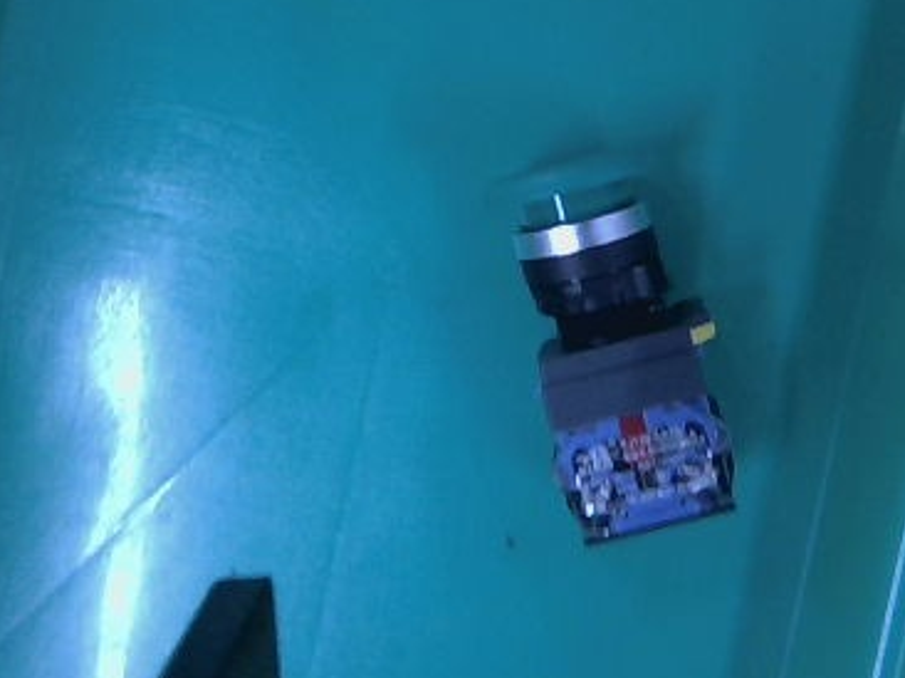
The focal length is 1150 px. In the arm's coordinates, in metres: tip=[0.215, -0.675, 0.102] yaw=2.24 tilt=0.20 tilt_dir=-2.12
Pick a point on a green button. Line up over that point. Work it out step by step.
Green button: pixel (614, 355)
Going straight down, the gripper lands at: (620, 496)
Error right in the image ≈ 0.000 m
Error up in the image ≈ 0.028 m
Image right, in the arm's axes = (cos(yaw), sin(yaw)) = (cos(2.24), sin(2.24)) = (-0.620, 0.784)
Image up, in the arm's axes = (-sin(yaw), cos(yaw)) = (-0.784, -0.620)
Move = error right × image right + error up × image up = 0.000 × (-0.620, 0.784) + 0.028 × (-0.784, -0.620) = (-0.022, -0.017) m
Target = tip + move = (0.215, -0.675) + (-0.022, -0.017) = (0.193, -0.692) m
Length of the move = √((-0.022)² + (-0.017)²) = 0.028 m
Already lined up (within 0.02 m)? 0.028 ≥ 0.02, so no
